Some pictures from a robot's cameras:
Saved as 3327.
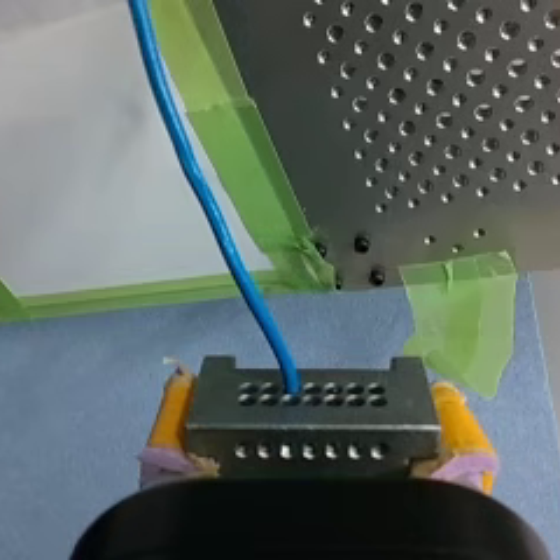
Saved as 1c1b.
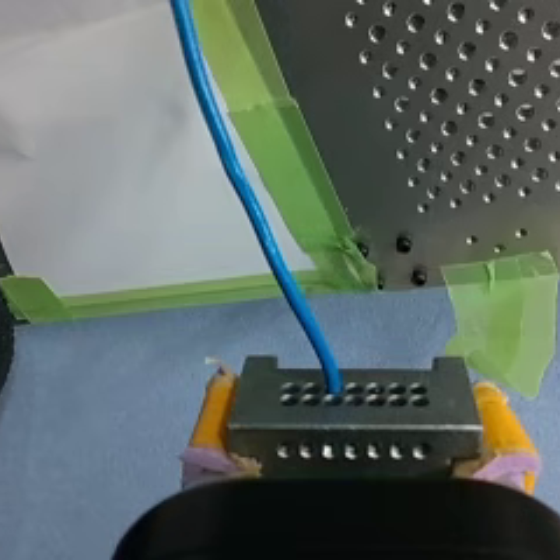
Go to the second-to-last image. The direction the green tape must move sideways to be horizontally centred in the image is left.
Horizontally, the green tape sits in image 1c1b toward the right.
